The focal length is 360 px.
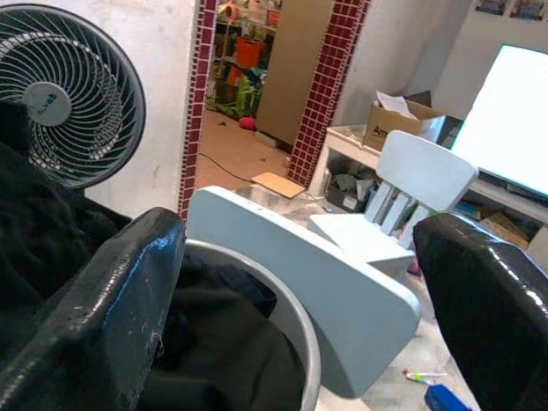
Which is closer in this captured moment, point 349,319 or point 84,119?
point 349,319

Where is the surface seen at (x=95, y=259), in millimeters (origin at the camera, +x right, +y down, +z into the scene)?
(-34, 10, 68)

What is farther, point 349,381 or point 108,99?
point 108,99

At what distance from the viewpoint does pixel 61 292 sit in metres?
0.061

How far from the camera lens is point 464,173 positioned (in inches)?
45.85

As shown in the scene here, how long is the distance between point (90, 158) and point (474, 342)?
64.0 cm

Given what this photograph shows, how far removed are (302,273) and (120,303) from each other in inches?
17.94

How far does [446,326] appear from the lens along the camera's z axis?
8.7 cm

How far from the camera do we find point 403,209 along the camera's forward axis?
1344 mm

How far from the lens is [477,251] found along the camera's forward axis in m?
0.073

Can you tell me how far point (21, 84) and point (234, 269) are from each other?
17.25 inches

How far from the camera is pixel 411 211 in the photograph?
4.458ft

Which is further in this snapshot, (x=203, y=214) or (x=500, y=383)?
(x=203, y=214)

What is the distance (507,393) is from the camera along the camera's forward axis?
0.067m

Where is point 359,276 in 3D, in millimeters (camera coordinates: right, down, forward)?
(113, 94, 467)

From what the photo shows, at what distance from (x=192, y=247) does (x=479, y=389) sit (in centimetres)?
47.5

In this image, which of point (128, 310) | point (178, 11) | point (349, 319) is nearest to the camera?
point (128, 310)

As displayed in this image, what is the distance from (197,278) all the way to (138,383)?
391 mm

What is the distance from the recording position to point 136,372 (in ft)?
0.234

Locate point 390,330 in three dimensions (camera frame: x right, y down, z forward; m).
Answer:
(0.152, 0.162, 0.456)

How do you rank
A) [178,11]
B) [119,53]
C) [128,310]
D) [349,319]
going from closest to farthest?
[128,310]
[349,319]
[119,53]
[178,11]

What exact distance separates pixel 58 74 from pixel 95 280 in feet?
2.024

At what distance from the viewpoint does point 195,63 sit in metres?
1.256
